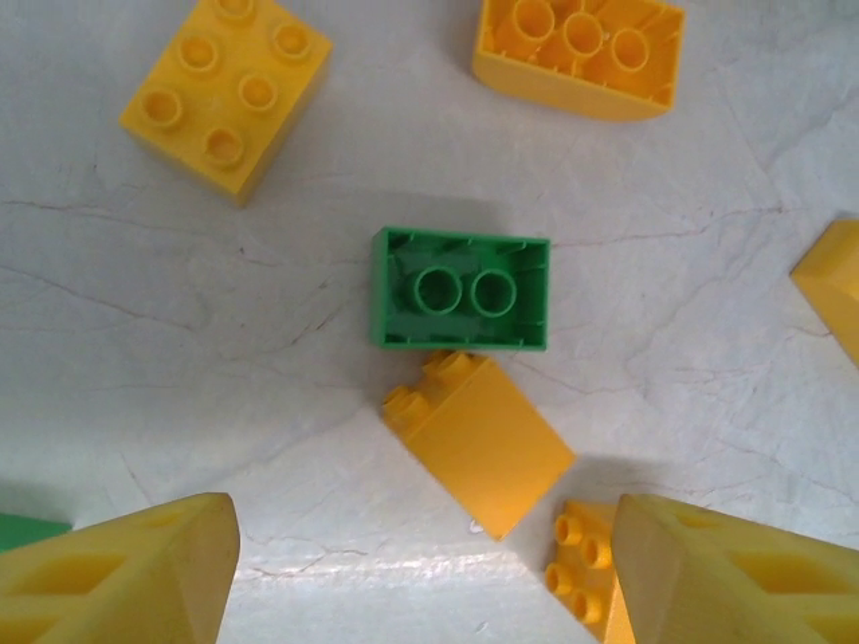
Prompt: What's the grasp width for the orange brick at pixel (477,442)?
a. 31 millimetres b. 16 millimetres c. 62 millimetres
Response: a.

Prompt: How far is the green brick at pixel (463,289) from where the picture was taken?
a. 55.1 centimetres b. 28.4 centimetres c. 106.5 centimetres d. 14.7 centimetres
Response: d.

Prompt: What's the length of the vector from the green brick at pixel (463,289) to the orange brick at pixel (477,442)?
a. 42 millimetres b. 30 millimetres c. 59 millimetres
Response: a.

